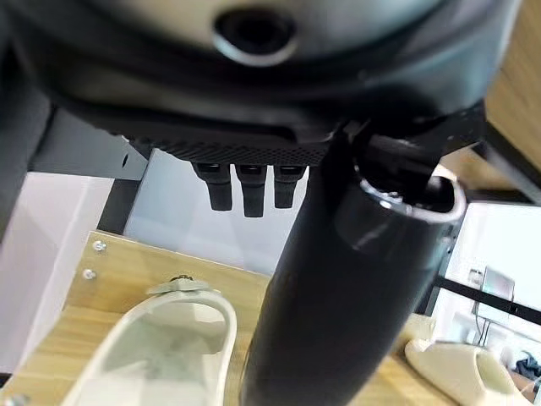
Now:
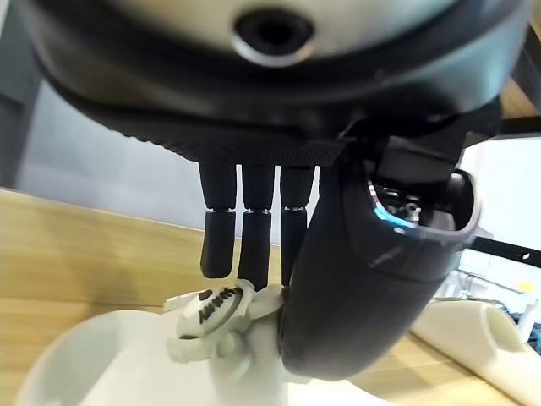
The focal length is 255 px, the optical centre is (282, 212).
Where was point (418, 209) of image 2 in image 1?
on the gripper
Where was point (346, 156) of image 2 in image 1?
on the gripper
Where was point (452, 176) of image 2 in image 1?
on the gripper
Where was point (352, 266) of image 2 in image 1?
on the gripper
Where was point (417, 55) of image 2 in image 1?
on the gripper
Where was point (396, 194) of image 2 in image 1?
on the gripper
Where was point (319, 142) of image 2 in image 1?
on the gripper
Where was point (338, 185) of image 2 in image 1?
on the gripper
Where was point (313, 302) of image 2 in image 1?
on the gripper
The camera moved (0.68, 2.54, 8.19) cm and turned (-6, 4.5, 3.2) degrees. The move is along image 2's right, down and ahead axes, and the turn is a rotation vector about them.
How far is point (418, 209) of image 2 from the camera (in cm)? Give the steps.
Same point in image 1: it moves with the camera, so can't triangulate
Depth ≈ 5.5 cm
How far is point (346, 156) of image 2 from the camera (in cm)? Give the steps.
Same point in image 1: it moves with the camera, so can't triangulate
Depth ≈ 5.8 cm
